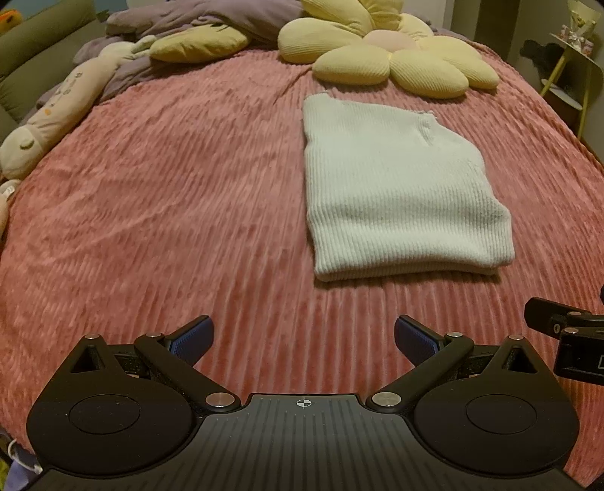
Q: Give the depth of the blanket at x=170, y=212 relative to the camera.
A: 32.1 centimeters
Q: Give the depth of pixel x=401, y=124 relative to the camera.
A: 33.8 centimeters
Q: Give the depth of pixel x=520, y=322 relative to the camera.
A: 20.7 centimeters
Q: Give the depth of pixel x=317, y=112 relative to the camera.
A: 34.7 centimeters
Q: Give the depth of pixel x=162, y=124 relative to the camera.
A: 44.4 centimeters
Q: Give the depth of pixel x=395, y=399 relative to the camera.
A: 6.1 centimeters
